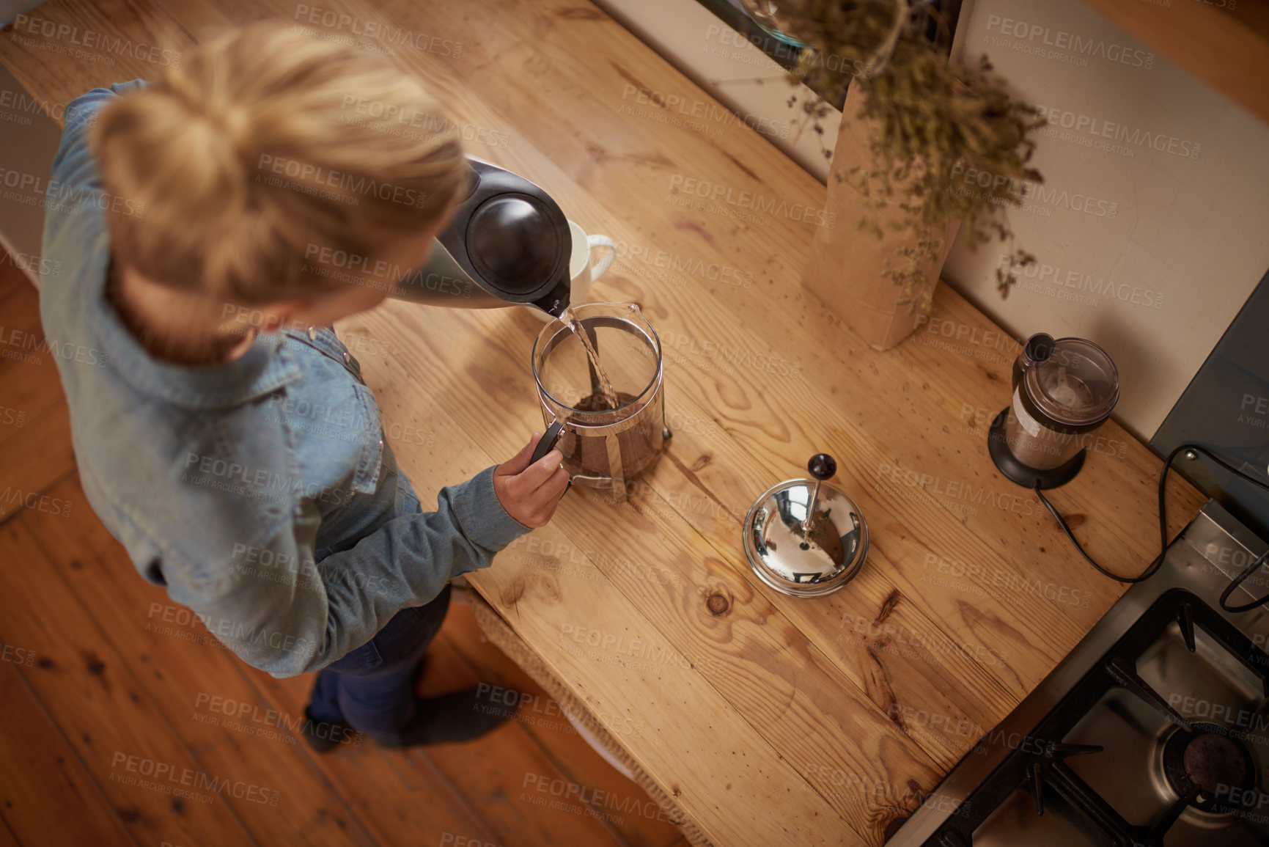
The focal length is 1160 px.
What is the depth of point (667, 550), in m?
1.09
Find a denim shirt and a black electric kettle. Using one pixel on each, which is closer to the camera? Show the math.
Denim shirt: pixel (243, 463), depth ≈ 79.7 cm
Black electric kettle: pixel (496, 249), depth ≈ 97.1 cm
Depths: 79.7 < 97.1
Answer: denim shirt
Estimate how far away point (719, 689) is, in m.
1.04
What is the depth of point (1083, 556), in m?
1.06
